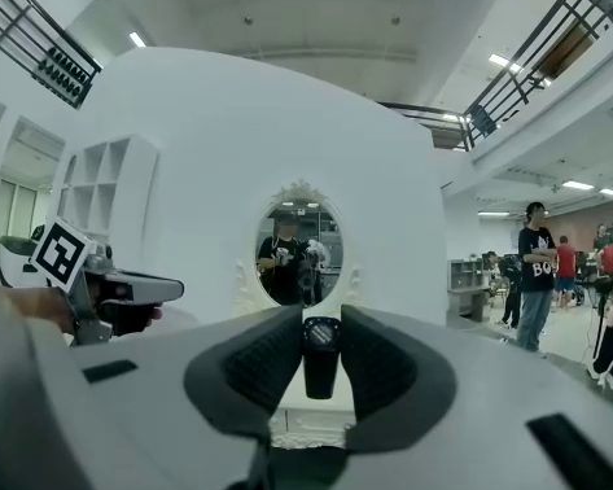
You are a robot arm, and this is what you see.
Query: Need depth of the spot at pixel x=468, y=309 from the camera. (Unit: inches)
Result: The depth is 130.3 inches.
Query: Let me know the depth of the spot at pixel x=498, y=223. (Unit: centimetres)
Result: About 347.3 centimetres.
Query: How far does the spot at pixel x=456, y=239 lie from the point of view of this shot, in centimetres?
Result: Maybe 347.1 centimetres.
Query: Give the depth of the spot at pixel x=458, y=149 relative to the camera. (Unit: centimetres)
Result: Approximately 264.2 centimetres.
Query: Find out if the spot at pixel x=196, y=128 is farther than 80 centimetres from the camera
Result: yes
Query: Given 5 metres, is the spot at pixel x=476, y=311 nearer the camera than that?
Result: yes
